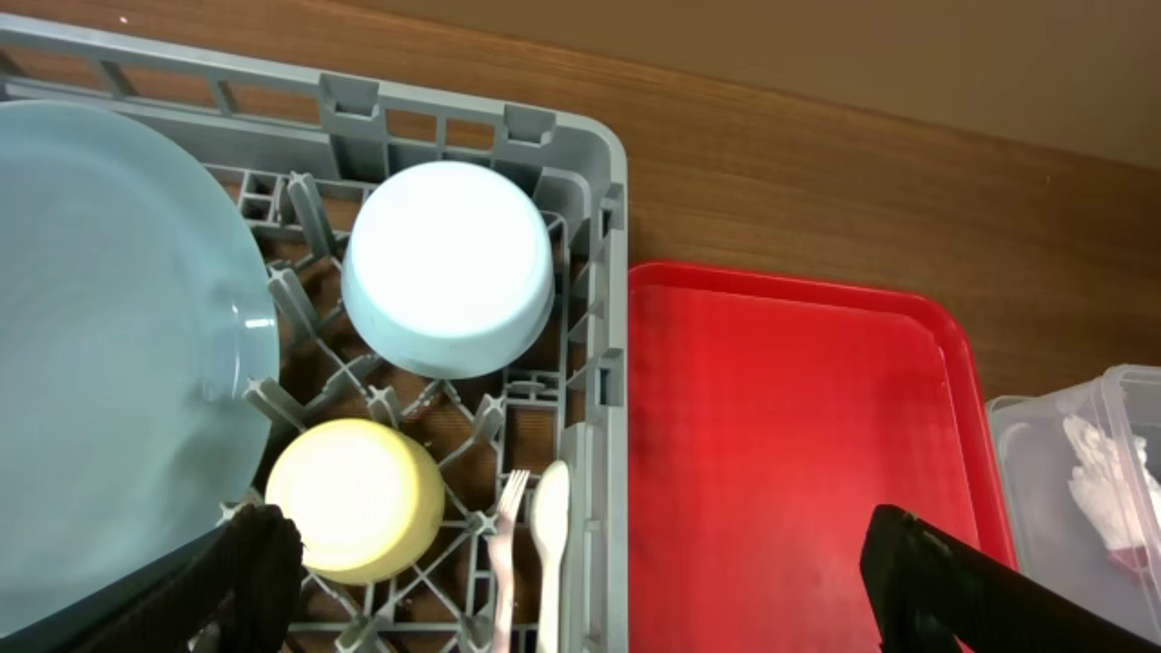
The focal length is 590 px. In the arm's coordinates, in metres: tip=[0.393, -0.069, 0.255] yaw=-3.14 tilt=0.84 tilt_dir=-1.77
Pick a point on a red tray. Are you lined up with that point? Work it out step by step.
Red tray: at (808, 419)
Spot straight below the gripper: (474, 546)
Offset right in the image ≈ 0.223 m
Offset up in the image ≈ 0.086 m
Image right, in the arm's axes = (cos(yaw), sin(yaw)) = (cos(-3.14), sin(-3.14)) = (-1.000, -0.002)
Image up, in the arm's axes = (-sin(yaw), cos(yaw)) = (0.002, -1.000)
Move = offset right × image right + offset up × image up = 0.223 × (-1.000, -0.002) + 0.086 × (0.002, -1.000) = (-0.223, -0.086) m
New position = tip + move = (0.393, -0.069) + (-0.223, -0.086) = (0.170, -0.155) m
Distance to move = √((-0.223)² + (-0.086)²) = 0.239 m
Lined up (within 0.02 m)? 0.239 ≥ 0.02, so no
